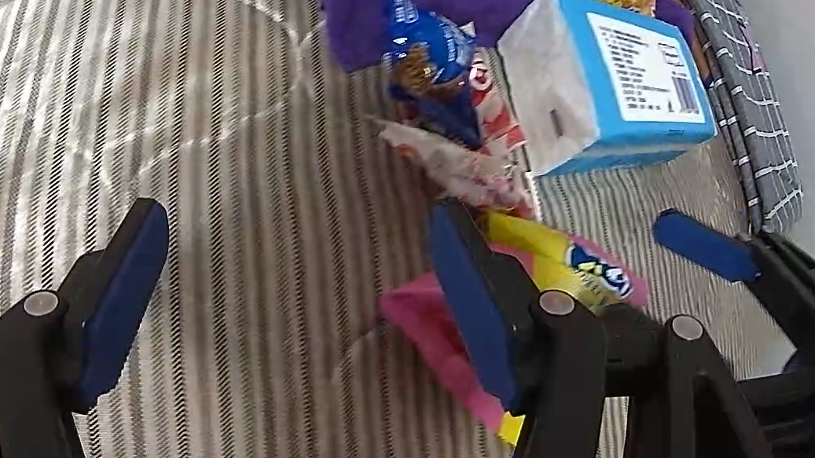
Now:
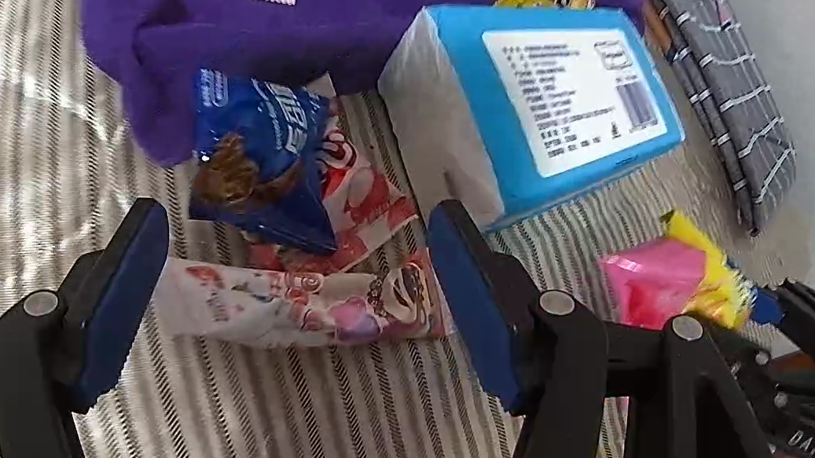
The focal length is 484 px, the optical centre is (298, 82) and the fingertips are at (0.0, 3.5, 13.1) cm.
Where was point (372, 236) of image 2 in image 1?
[497, 148]
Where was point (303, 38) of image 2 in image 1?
out of view
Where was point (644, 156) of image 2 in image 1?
[686, 136]
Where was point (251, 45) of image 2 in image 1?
out of view
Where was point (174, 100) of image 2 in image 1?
[360, 19]
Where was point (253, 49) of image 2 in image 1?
out of view
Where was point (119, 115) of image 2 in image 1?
[309, 25]
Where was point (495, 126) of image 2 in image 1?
[595, 76]
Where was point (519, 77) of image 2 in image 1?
[610, 48]
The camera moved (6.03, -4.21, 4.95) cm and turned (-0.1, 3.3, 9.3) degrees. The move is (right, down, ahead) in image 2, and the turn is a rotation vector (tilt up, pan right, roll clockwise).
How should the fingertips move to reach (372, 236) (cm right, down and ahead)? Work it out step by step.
Match in image 1: (497, 148)
Lens distortion: small
Without the rotation = (497, 148) rotated by (0.1, -3.3, -9.3) degrees = (473, 116)
Shift in y = 116 - 236 = -120 px
Pixels from centre = 116 - 82 = 34 px
Depth = (focal length · move down - pixels from centre · move ahead) / shift = (484 · (-4.21) - 34 · 4.95) / (-120) = (-2037.64 - 168.3) / (-120) = -2205.94 / (-120) = 18.4 cm
Right of the camera ≈ 3.0 cm
Down from the camera ≈ 6.1 cm
From the fingertips = (right, down, depth) - fingertips = (3.0, 6.1, 18.4) - (0.0, 3.5, 13.1) = (3.0, 2.6, 5.3) cm
Would closing now pinch that exact spot? no
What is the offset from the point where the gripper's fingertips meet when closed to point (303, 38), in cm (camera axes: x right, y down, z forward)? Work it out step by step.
Match in image 1: out of view, so can't triangulate
Estimated depth ≈ 19.0 cm
Right of the camera = (x - centre x) · depth / focal length = (303 - 298) · 19.0 / 484 = 0.2 cm
Down from the camera = (y - centre y) · depth / focal length = (38 - 82) · 19.0 / 484 = -1.7 cm
From the fingertips = (right, down, depth) - fingertips = (0.2, -1.7, 19.0) - (0.0, 3.5, 13.1) = (0.2, -5.2, 5.9) cm
Would closing now pinch that exact spot? no
